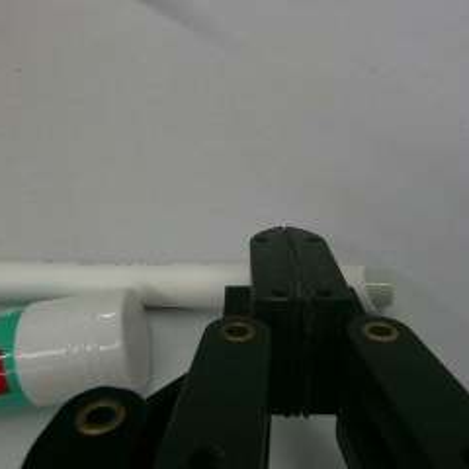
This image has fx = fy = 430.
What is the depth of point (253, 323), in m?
0.071
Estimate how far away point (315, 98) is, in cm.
16.5
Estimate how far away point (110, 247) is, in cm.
13.8
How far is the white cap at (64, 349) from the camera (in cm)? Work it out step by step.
Real span ≈ 3.1 cm
Endpoints: (16, 358), (149, 335)
Span in the image = √((149 - 16)² + (358 - 335)²) = 135 px
Depth = focal length · real span / span in the image = 430 · 3.1 / 135 = 9.9 cm
